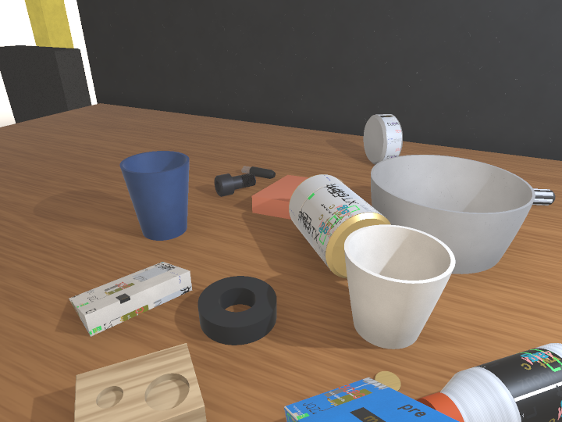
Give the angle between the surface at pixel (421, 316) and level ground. 79 deg
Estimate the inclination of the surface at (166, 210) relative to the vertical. 7 deg
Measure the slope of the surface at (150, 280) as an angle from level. 20 deg
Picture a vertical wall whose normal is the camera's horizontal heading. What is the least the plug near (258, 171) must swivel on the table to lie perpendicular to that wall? 66 deg
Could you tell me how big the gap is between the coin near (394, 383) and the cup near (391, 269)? 24 mm
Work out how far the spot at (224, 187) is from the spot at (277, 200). 92 mm
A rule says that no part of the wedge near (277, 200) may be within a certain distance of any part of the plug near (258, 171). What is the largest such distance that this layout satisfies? 14 mm
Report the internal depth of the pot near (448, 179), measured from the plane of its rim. 73 mm
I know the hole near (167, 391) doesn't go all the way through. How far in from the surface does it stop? 6 mm
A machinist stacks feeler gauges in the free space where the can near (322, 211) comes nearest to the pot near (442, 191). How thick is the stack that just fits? 10 mm
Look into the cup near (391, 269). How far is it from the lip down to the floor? 73 mm
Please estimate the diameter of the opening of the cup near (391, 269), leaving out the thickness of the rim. 77 mm
